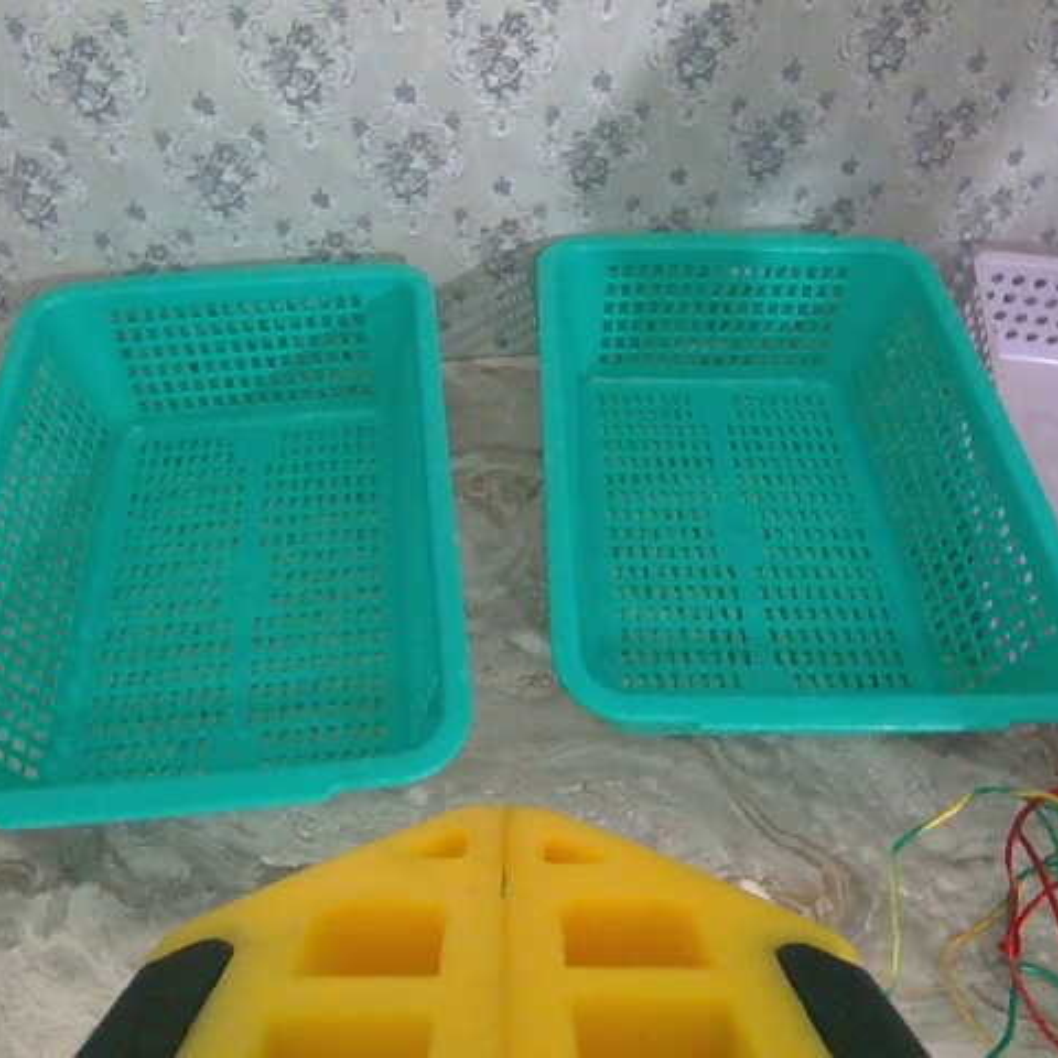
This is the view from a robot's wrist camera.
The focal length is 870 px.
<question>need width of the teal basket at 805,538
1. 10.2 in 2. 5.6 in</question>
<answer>1</answer>
